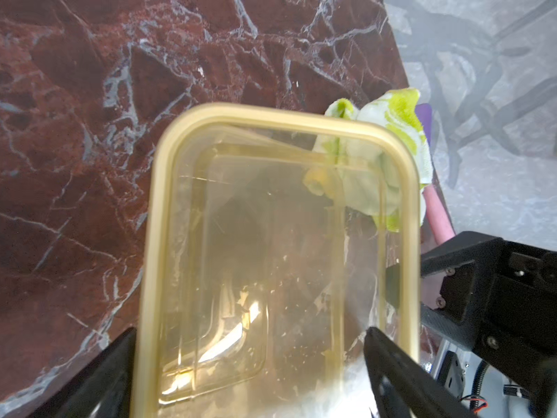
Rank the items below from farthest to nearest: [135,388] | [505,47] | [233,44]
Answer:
[505,47] > [233,44] > [135,388]

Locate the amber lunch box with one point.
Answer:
[265,235]

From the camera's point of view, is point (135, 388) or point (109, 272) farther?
point (109, 272)

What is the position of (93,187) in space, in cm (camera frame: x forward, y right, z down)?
(12.5, -10.8, -1.2)

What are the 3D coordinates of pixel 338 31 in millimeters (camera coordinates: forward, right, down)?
(287, 70, -199)

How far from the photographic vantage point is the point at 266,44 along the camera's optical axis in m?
0.215

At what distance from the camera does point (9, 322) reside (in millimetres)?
101

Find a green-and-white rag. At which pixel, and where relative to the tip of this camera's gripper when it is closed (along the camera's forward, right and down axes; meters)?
(389, 118), offset (0.161, 0.123, -0.137)

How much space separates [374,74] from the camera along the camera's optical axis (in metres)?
0.334

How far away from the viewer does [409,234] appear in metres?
0.113

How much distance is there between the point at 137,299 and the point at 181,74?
147 mm

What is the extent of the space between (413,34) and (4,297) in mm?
569

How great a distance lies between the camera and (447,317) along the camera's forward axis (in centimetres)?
15.2

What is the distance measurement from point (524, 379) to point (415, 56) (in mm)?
441

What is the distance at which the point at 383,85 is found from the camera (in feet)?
1.141

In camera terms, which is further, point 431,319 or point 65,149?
point 431,319

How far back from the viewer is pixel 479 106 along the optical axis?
0.415 m

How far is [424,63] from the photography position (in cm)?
42.4

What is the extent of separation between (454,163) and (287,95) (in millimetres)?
402
